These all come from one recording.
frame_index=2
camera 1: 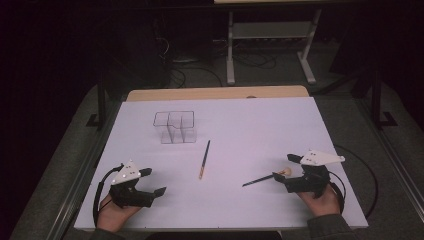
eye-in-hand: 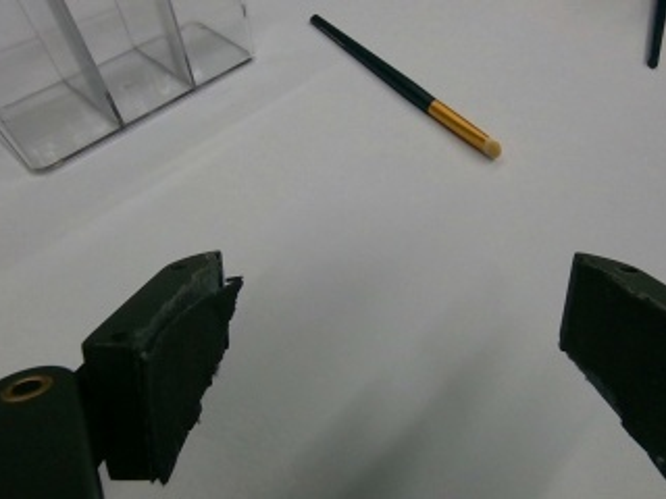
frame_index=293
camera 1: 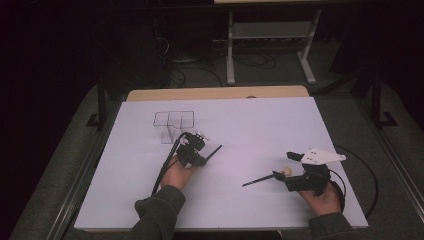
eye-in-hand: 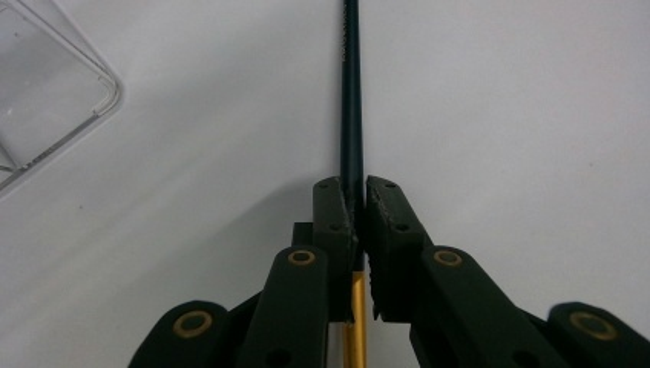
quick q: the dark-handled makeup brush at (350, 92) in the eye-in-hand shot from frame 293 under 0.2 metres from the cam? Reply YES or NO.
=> YES
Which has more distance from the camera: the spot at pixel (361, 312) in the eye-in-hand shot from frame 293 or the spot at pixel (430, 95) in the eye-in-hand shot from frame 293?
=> the spot at pixel (430, 95) in the eye-in-hand shot from frame 293
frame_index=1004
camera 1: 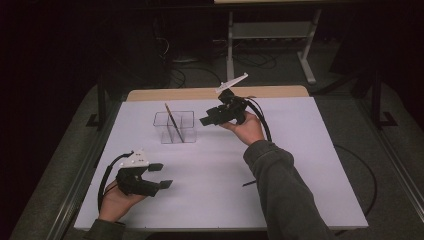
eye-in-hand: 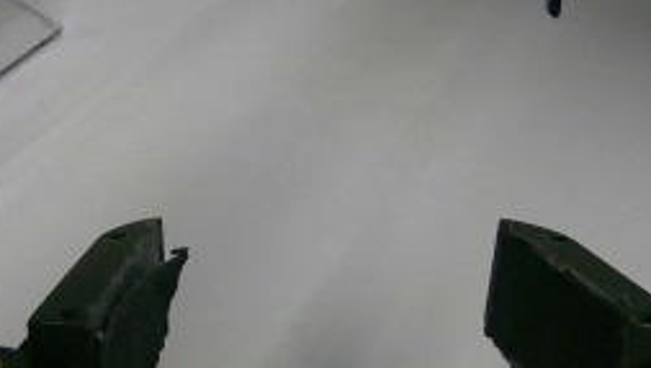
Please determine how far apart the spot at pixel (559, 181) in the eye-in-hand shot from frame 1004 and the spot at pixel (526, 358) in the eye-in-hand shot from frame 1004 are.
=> 0.149 metres
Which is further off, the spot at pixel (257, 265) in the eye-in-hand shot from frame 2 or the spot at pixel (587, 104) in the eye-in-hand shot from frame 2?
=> the spot at pixel (587, 104) in the eye-in-hand shot from frame 2
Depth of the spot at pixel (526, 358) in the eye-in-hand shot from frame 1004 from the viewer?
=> 0.089 metres
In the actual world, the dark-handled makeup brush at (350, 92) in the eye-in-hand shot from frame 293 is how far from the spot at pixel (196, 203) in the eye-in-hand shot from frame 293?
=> 0.064 metres
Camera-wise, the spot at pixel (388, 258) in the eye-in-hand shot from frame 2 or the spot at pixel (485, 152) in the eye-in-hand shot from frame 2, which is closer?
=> the spot at pixel (388, 258) in the eye-in-hand shot from frame 2
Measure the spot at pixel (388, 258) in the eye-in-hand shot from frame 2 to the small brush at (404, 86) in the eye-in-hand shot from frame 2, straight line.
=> 0.106 metres
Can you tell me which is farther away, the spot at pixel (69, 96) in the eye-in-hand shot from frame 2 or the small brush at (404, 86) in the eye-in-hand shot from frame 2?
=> the small brush at (404, 86) in the eye-in-hand shot from frame 2
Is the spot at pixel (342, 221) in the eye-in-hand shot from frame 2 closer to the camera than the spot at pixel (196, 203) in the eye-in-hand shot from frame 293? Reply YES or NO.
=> NO
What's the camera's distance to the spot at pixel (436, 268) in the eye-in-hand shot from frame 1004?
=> 0.193 metres
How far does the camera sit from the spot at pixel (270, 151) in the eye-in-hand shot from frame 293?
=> 0.119 metres
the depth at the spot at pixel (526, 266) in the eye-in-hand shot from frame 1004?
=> 0.087 metres
